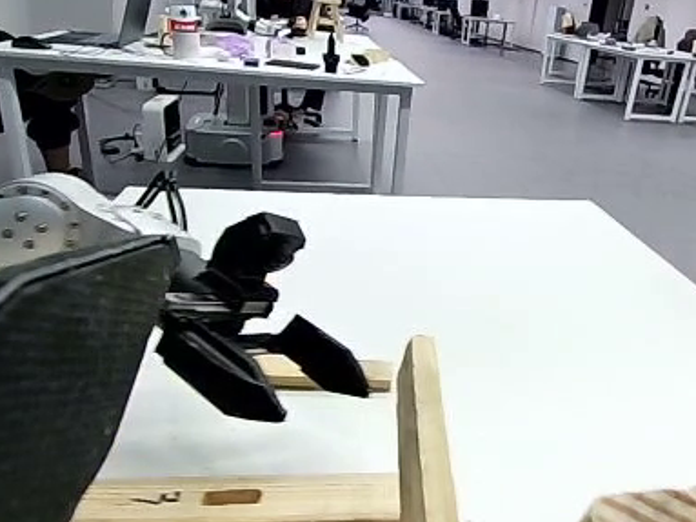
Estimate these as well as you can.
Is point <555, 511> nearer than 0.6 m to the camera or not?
yes
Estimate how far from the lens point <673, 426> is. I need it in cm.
Maybe 39.5 cm.
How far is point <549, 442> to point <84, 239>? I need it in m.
It comes to 0.329 m.
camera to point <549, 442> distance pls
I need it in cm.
I'd estimate 38.4 cm.
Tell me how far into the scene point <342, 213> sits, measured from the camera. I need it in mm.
779 mm from the camera.
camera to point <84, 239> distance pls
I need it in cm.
About 35.2 cm.
